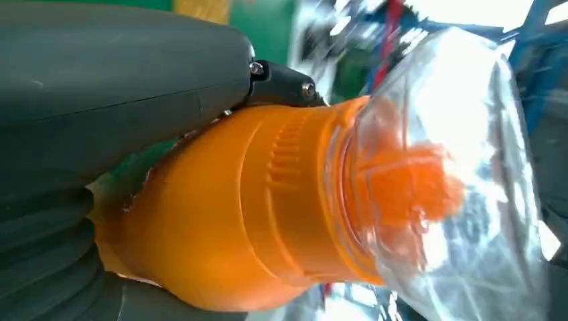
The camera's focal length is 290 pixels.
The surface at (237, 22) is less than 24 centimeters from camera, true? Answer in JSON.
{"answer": false}

